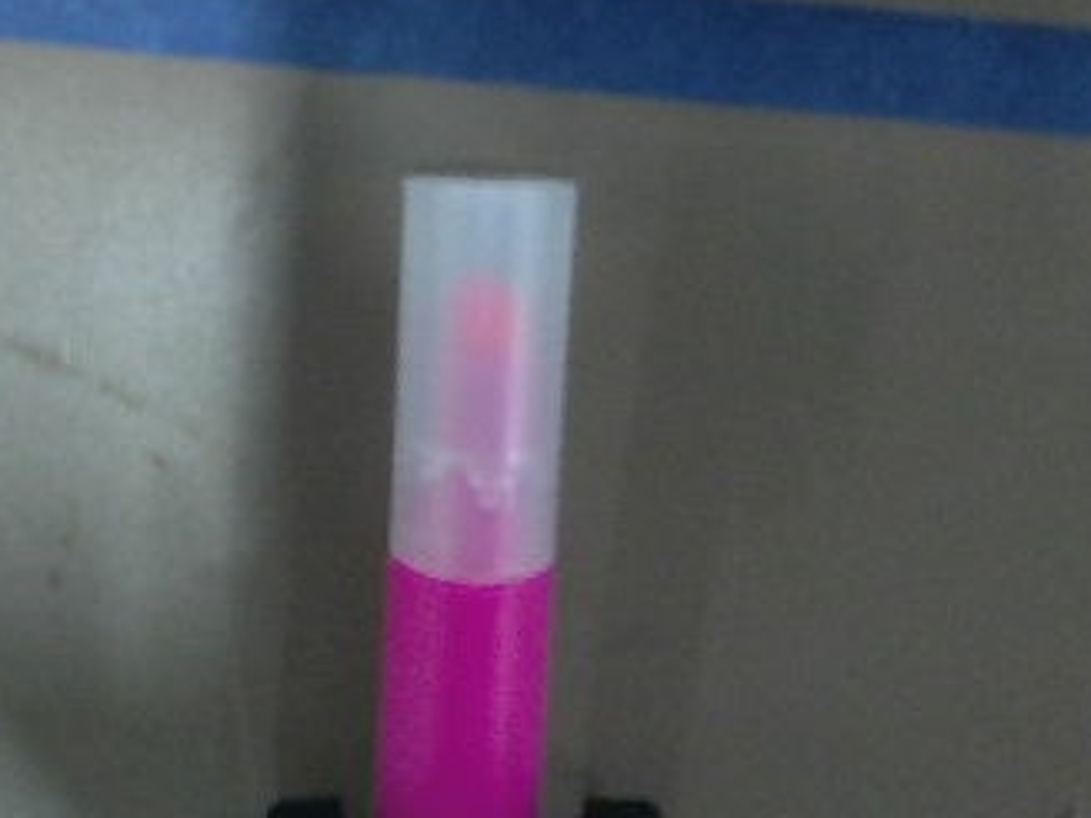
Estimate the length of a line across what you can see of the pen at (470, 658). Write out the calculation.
Real size ≈ 1.5 cm
Edge pixels: (385, 654), (545, 662)
Apparent size = √((545 - 385)² + (662 - 654)²) = 160 px
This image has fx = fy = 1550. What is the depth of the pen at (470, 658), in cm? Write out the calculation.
Depth = focal length · real size / apparent size = 1550 · 1.5 / 160 = 14.5 cm
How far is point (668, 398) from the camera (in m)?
0.149
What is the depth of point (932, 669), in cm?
15.4
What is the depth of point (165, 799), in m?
0.155
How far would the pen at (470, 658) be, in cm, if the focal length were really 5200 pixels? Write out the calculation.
Depth = focal length · real size / apparent size = 5200 · 1.5 / 160 = 48.8 cm
